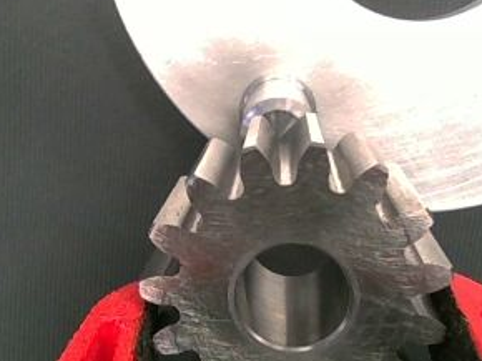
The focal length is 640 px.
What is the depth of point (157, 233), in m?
0.082
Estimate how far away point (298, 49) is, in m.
0.136
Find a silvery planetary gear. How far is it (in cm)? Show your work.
Location: (260, 195)
Edge pixels: (166, 200), (405, 345)
Size in the image = sqrt((405 - 166)**2 + (345 - 200)**2) = 280 px
Actual size ~ 3.7 cm
Depth = focal length * actual size / size in the image = 640 * 3.7 / 280 = 8.5 cm
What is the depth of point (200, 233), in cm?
8.1
